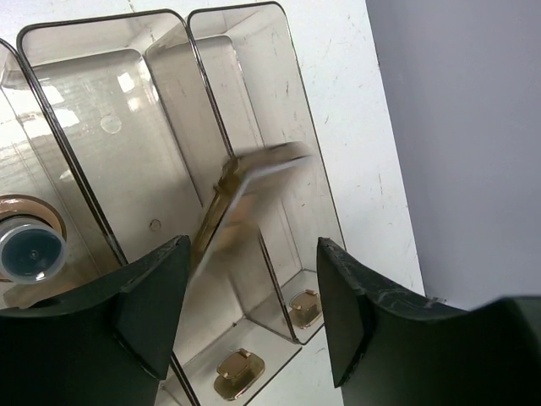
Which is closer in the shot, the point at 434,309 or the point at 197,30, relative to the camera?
the point at 434,309

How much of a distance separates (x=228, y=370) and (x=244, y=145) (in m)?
0.173

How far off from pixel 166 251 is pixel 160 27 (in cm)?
12.9

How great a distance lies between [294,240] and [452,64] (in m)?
0.286

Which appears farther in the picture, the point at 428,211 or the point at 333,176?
the point at 428,211

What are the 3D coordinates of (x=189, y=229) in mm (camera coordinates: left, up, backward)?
(55, -17, -247)

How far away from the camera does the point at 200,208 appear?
0.252 m

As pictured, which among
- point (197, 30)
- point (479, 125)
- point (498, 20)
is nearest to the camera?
point (197, 30)

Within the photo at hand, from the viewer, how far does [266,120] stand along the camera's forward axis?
291mm

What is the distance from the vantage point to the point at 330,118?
348 mm

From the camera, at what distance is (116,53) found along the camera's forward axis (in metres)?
0.206

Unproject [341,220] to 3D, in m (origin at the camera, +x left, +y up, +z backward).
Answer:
(-0.085, -0.016, -0.368)

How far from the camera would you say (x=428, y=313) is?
0.212ft

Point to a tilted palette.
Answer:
(246, 199)

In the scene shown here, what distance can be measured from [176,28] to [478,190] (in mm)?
430

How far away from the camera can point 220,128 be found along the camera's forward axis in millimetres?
190

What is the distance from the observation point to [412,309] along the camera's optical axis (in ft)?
0.229

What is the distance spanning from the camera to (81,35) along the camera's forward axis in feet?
0.523
